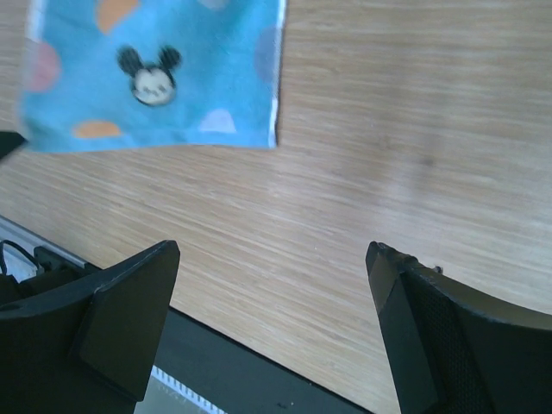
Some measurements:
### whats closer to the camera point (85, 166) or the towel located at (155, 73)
towel located at (155, 73)

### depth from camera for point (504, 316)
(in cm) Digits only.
7.3

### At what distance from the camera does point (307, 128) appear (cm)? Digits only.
29.3

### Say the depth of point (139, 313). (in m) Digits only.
0.109

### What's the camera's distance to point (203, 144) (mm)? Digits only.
354

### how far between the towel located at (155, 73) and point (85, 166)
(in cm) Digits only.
18.9

